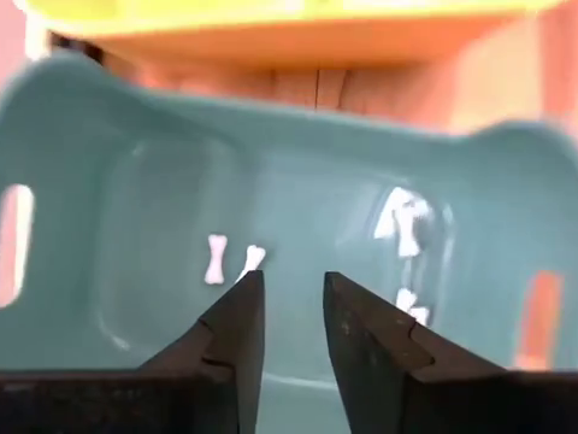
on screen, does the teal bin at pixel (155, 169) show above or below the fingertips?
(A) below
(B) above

B

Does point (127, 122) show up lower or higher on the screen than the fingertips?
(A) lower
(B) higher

B

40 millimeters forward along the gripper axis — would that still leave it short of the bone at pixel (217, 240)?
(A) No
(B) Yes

B

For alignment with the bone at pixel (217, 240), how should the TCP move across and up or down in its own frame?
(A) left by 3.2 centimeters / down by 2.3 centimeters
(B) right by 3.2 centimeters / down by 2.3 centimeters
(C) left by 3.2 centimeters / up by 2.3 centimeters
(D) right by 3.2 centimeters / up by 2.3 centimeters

A

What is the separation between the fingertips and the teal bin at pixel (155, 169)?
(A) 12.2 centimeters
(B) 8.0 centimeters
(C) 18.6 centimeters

A

